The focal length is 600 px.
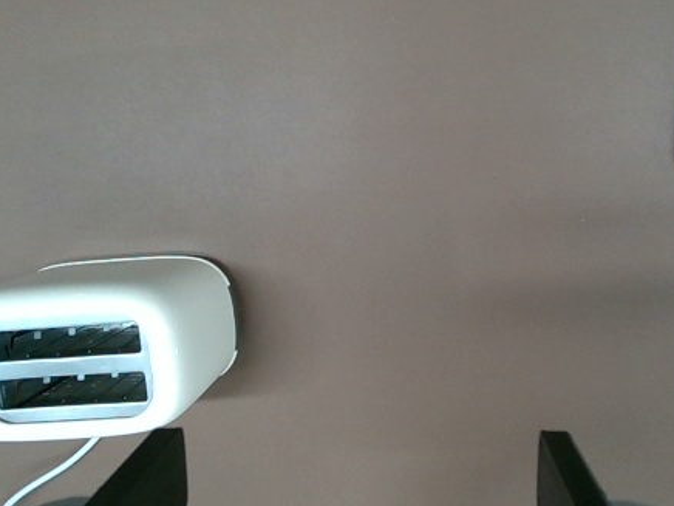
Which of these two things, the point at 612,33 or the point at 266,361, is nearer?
the point at 612,33

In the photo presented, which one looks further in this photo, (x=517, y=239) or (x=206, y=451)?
(x=206, y=451)

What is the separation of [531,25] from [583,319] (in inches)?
12.15

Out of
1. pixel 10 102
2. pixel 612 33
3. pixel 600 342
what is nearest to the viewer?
pixel 612 33

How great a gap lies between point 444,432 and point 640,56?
44.4 centimetres

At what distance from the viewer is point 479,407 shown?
64.0cm

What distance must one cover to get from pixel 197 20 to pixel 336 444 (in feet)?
1.545

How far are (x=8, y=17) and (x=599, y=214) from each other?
642 mm

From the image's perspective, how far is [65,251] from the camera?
67.2 centimetres

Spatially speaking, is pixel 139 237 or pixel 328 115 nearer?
pixel 328 115

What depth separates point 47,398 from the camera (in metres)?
0.558

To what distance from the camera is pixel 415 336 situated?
63.8 centimetres

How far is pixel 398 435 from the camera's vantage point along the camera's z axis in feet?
2.152

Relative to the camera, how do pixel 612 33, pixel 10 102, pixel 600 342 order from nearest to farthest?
1. pixel 612 33
2. pixel 600 342
3. pixel 10 102

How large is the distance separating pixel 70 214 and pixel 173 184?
0.117m

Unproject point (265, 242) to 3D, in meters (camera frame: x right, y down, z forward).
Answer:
(-0.074, -0.012, 0.644)

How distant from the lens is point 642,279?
0.600m

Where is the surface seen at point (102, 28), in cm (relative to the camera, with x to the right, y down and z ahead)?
(-23.8, -23.0, 63.3)

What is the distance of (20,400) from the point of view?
553 millimetres

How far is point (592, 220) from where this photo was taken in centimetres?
59.8

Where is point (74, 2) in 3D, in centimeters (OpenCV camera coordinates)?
(-26.6, -25.6, 63.3)

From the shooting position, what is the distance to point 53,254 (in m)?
0.674

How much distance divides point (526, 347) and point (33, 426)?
0.469 metres
